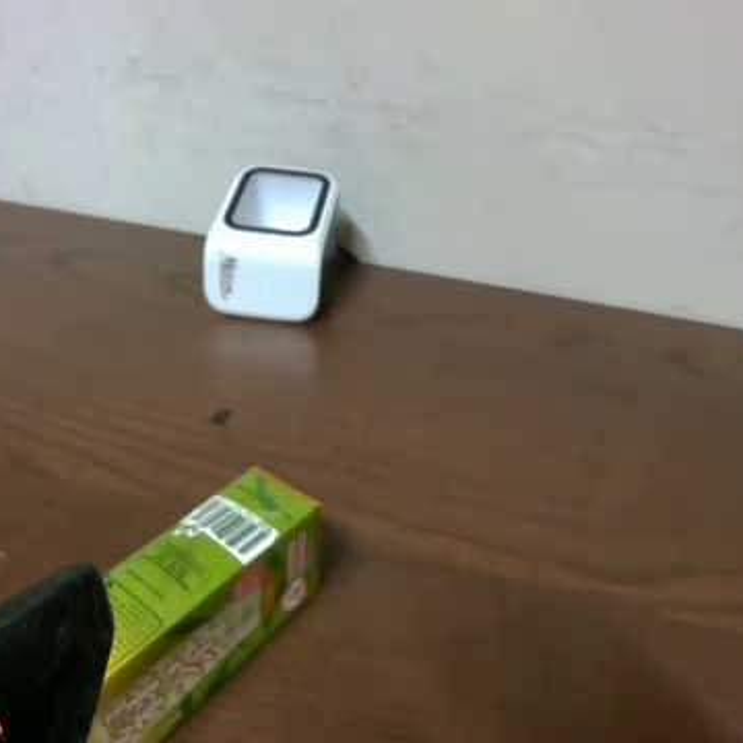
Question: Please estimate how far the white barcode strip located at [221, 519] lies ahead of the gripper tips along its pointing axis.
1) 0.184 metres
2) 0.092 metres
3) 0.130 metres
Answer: 3

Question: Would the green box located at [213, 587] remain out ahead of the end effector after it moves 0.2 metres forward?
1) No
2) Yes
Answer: 1

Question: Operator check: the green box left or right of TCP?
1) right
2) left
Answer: 2

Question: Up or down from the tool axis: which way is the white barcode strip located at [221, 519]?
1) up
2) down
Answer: 2

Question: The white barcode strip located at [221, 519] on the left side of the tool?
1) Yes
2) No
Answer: 1

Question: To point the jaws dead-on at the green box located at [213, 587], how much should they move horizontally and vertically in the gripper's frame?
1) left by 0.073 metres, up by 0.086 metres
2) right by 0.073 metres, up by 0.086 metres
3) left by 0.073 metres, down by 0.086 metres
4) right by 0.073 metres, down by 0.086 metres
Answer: 3

